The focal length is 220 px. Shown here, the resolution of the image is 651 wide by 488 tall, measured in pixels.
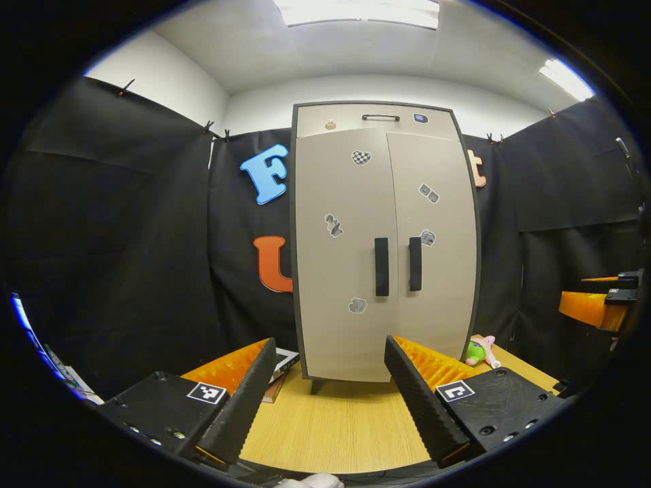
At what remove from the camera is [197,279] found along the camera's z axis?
94.8cm

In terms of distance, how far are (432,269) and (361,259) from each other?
18.8 centimetres

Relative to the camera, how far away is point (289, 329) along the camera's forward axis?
1.013m

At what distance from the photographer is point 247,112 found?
4.453ft

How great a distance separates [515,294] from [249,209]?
165.4cm

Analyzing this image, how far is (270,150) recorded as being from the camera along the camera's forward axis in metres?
1.069

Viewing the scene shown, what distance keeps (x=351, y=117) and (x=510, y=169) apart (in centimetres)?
123.6

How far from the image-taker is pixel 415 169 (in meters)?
0.492

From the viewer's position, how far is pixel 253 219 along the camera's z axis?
42.35 inches

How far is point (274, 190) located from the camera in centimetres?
108.4

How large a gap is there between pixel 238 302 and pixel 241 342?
0.922ft

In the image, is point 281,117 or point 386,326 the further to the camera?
point 281,117

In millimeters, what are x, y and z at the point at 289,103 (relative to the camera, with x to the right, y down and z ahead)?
(-298, -1243, 1339)

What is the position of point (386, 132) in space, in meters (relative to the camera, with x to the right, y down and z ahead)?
(0.161, -0.344, 0.498)

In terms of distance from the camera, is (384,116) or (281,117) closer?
(384,116)

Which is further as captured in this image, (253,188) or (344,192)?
(253,188)

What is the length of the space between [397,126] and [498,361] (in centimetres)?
102.4

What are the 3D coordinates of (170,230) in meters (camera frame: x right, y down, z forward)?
(-0.709, -0.076, 0.806)

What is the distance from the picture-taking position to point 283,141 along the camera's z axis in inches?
42.18

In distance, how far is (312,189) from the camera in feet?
1.703

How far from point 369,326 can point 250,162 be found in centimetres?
107.9
